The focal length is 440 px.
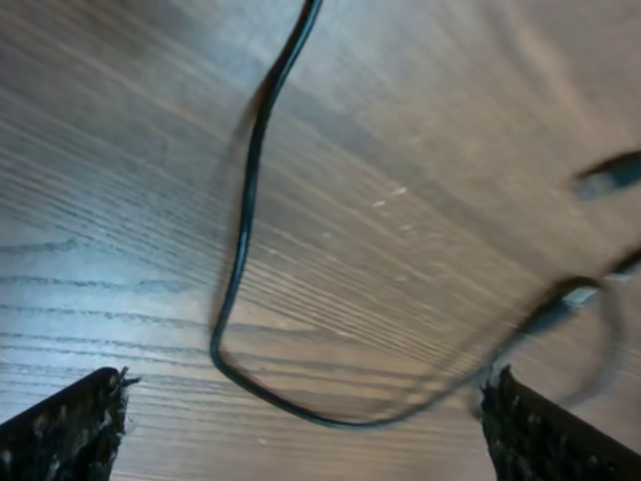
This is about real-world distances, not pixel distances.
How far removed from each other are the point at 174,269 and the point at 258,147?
6.1 centimetres

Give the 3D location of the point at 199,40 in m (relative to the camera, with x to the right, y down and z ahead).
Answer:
(-0.040, -0.066, 0.141)

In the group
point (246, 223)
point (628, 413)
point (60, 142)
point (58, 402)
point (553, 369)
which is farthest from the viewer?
point (628, 413)

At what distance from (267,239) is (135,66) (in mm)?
82

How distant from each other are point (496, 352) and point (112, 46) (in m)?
0.26

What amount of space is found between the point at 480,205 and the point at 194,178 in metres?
0.13

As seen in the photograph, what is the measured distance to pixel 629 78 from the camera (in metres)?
0.20

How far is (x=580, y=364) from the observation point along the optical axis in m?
0.31

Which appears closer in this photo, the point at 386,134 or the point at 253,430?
the point at 386,134

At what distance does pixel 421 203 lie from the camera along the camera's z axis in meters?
0.20

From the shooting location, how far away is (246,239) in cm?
17.9

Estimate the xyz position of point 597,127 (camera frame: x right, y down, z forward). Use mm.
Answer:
(134, -55, 211)

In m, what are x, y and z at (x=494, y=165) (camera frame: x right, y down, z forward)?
(0.081, -0.035, 0.203)

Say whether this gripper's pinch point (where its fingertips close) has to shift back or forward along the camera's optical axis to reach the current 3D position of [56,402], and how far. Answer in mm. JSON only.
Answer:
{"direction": "back", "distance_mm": 23}

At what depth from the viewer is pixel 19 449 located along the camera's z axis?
0.06 m

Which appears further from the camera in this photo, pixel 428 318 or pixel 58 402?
pixel 428 318

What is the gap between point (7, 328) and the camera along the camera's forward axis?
167 mm

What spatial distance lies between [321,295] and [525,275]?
4.80 inches

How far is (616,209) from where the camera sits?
243 millimetres

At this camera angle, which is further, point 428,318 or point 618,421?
point 618,421

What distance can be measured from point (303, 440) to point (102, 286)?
0.15 metres

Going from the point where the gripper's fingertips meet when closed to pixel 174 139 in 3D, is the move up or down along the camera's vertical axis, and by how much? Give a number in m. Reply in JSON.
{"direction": "up", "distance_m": 0.070}

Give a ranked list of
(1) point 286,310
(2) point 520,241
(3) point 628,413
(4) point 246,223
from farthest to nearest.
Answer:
(3) point 628,413
(2) point 520,241
(1) point 286,310
(4) point 246,223

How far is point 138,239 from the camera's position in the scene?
16.7 centimetres

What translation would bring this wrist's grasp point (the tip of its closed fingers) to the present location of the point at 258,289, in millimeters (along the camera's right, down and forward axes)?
(-25, -12, 100)

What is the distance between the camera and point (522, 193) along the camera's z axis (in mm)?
216

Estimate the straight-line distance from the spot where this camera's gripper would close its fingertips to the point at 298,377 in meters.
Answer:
0.14
